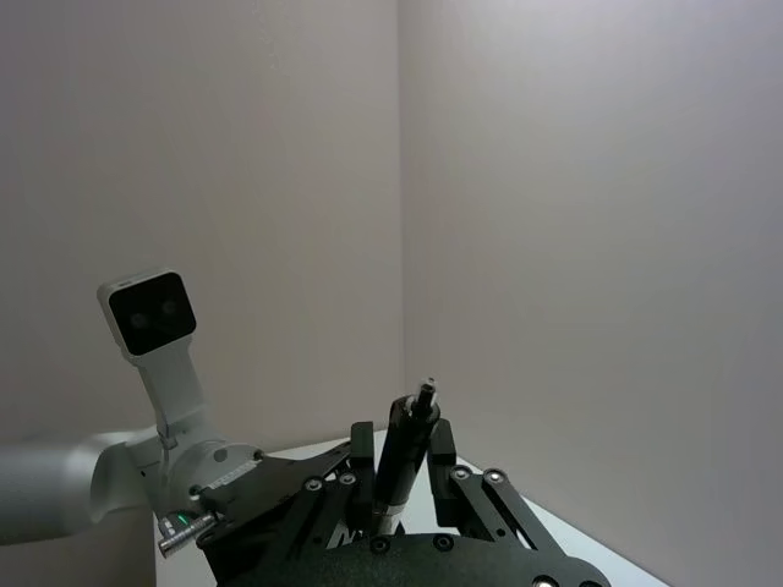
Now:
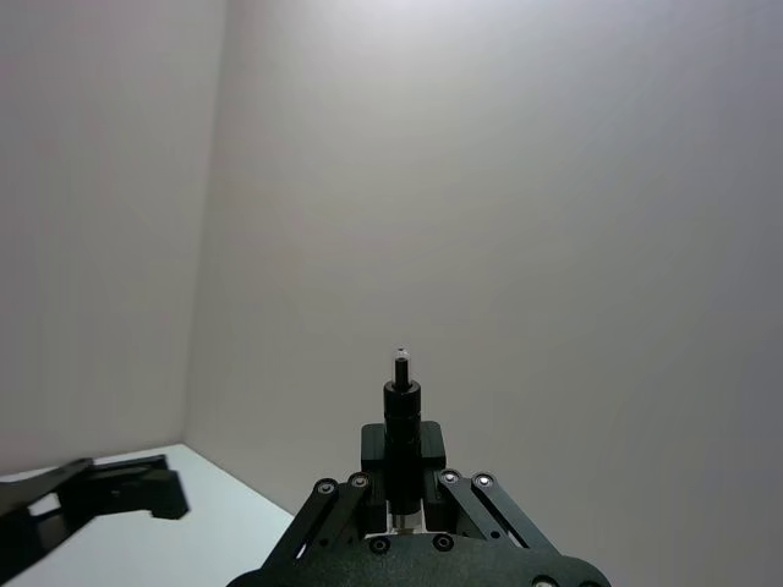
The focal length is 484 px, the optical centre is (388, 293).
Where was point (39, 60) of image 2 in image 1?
[257, 104]
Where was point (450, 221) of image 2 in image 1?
[673, 169]
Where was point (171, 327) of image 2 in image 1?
[385, 319]
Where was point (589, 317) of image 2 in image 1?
out of view
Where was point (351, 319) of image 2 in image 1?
[563, 294]
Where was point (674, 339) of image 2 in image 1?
out of view
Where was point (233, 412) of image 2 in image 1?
[450, 396]
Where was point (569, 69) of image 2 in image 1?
out of view
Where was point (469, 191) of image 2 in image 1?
[694, 128]
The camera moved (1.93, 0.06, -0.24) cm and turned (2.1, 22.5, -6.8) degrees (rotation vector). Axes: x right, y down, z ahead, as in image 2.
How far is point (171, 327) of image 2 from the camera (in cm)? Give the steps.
Same point in image 1: (385, 319)
Lens distortion: small
With the camera's turn undone = (385, 319) rotated by (-2.1, -22.5, 6.8) degrees = (180, 327)
Shift in x = 180 - 171 = 9 px, too small to triangulate
Depth ≈ 83.0 cm
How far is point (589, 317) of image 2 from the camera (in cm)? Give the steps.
Same point in image 1: out of view, so can't triangulate
Depth ≈ 45.9 cm
